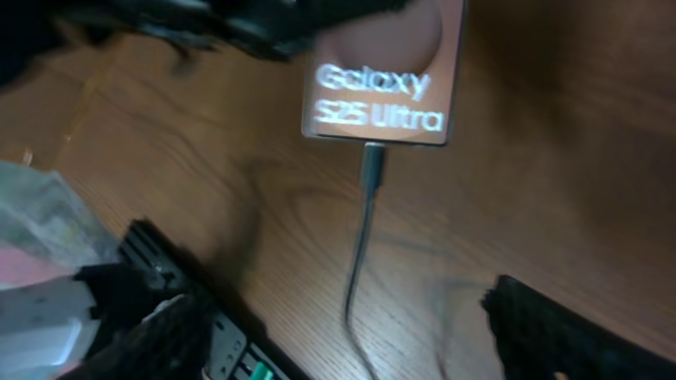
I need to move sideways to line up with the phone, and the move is 0.026 meters to the right.
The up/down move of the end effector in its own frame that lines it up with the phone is 0.054 meters up.
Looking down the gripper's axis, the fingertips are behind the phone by 0.121 meters.
